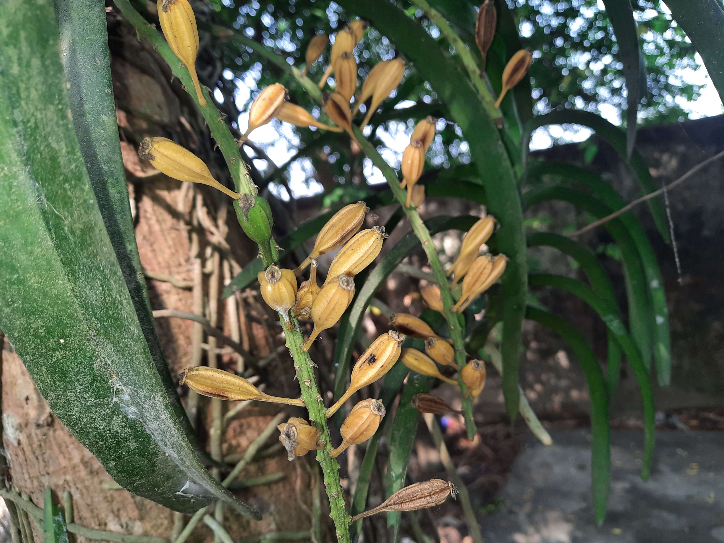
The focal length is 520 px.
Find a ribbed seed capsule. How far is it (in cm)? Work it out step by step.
Position in the image: (227, 386)
Endpoints: (182, 374), (303, 405)
Size in the image = sqrt((303 - 182)**2 + (405 - 374)**2) = 125 px
Actual size ~ 4.4 cm
Depth = focal length * actual size / size in the image = 520 * 4.4 / 125 = 18.3 cm
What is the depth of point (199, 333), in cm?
27.9
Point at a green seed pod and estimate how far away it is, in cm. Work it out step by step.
Position in the image: (254, 217)
Endpoints: (244, 194), (265, 241)
Size in the image = sqrt((265 - 244)**2 + (241 - 194)**2) = 51 px
Actual size ~ 1.6 cm
Depth = focal length * actual size / size in the image = 520 * 1.6 / 51 = 16.3 cm
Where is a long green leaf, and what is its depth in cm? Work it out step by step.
Position in the image: (644, 253)
Endpoints: (574, 164), (670, 382)
Size in the image = sqrt((670 - 574)**2 + (382 - 164)**2) = 238 px
Actual size ~ 18.4 cm
Depth = focal length * actual size / size in the image = 520 * 18.4 / 238 = 40.2 cm
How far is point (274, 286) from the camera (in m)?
0.16
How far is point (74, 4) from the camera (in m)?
0.18
